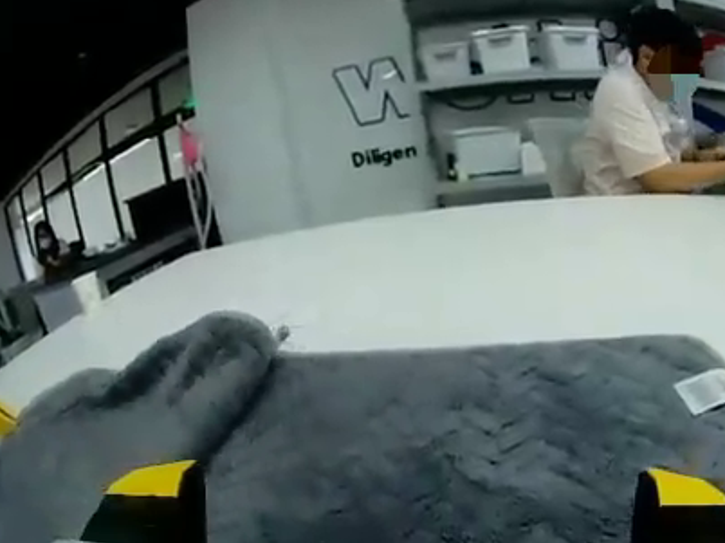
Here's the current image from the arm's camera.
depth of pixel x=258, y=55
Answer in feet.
8 ft

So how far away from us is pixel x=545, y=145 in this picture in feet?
4 ft

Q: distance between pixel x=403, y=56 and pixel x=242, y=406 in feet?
9 ft

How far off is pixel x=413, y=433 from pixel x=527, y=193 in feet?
8 ft

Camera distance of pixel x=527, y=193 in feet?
7 ft

